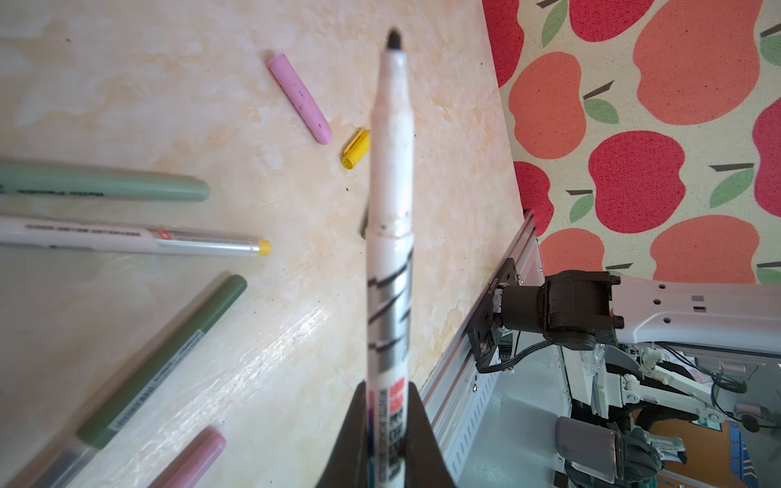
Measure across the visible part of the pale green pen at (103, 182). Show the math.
True size: about 1.2 cm
Edges: (103, 198), (105, 167)
Size in pixels = sqrt((105 - 103)^2 + (198 - 167)^2) = 31 px
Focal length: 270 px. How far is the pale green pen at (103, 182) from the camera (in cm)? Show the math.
Depth = focal length * true size / size in pixels = 270 * 1.2 / 31 = 10.5 cm
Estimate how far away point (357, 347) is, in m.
0.220
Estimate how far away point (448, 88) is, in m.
0.373
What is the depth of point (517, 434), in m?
0.462
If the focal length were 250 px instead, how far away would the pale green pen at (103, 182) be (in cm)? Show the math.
Depth = focal length * true size / size in pixels = 250 * 1.2 / 31 = 9.7 cm
